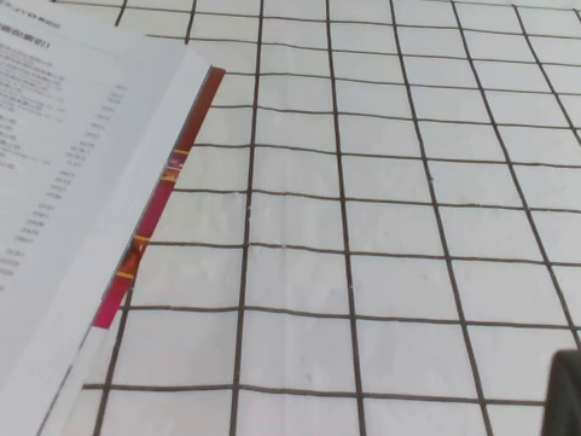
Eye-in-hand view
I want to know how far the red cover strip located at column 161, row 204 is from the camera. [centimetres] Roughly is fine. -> 36 cm.
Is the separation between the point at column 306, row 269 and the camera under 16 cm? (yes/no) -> no
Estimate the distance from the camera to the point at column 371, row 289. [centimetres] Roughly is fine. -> Looks like 33 cm.
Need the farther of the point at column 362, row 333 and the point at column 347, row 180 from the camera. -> The more distant is the point at column 347, row 180.
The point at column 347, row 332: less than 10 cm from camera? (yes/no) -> no
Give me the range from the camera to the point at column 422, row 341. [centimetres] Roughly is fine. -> That's 31 cm.
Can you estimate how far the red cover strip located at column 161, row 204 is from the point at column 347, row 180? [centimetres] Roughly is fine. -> It comes to 10 cm.
